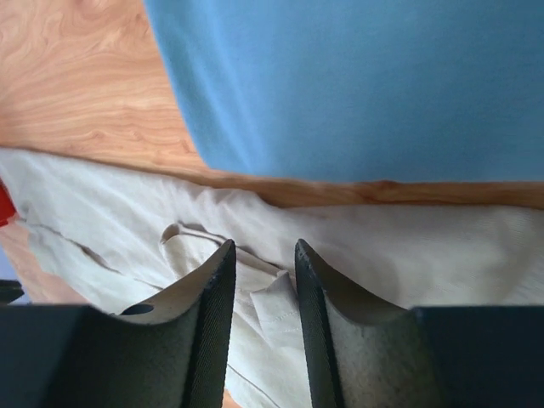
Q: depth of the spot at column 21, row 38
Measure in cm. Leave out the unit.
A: 29.0
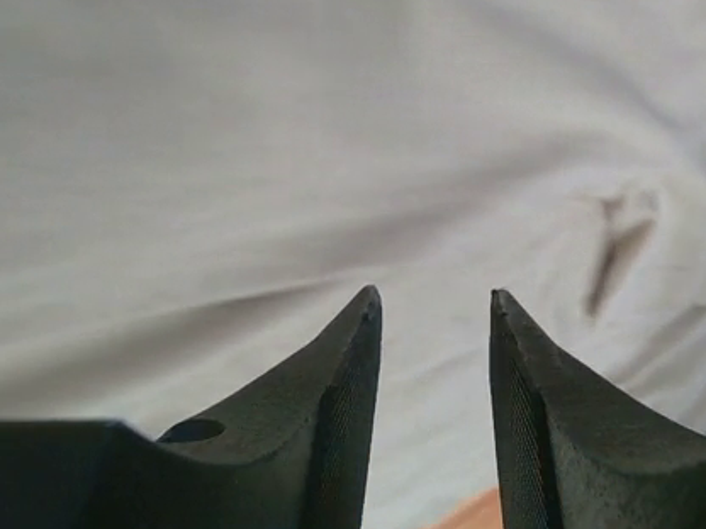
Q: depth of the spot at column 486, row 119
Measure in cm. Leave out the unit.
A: 24.0
